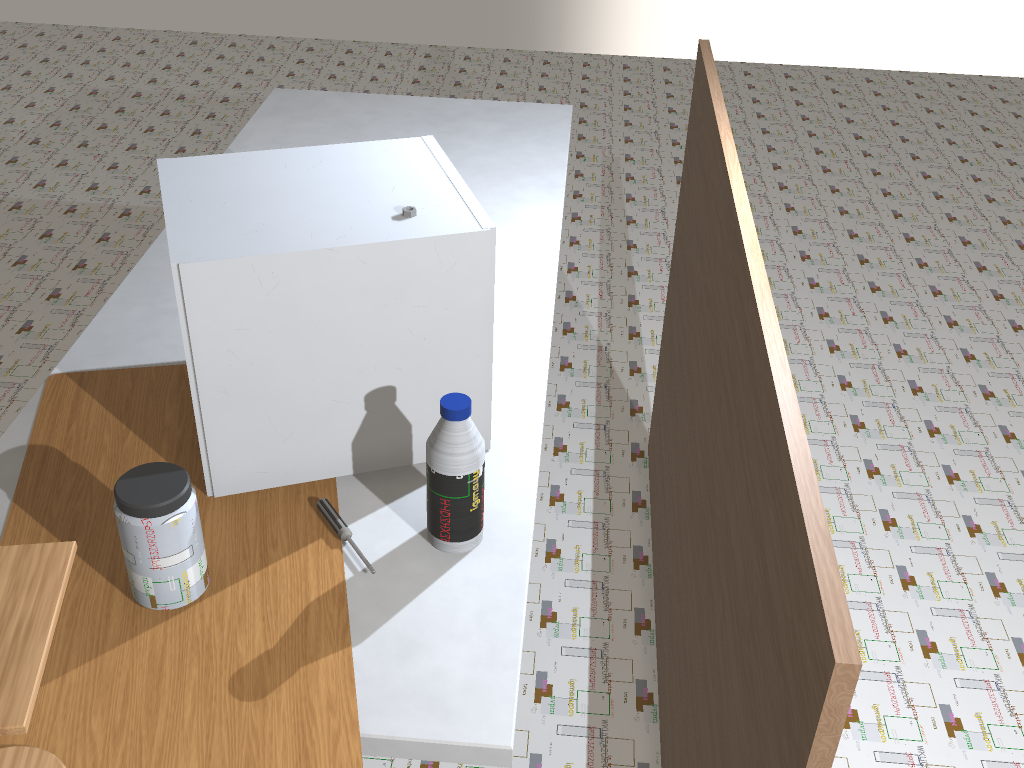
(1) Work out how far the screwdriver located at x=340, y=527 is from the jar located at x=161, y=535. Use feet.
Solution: About 0.6 feet
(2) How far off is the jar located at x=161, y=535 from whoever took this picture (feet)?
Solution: About 3.2 feet
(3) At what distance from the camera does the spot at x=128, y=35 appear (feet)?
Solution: About 17.6 feet
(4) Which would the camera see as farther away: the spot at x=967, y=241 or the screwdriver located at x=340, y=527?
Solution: The spot at x=967, y=241
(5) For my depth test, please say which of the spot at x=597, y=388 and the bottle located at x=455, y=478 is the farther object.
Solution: The spot at x=597, y=388
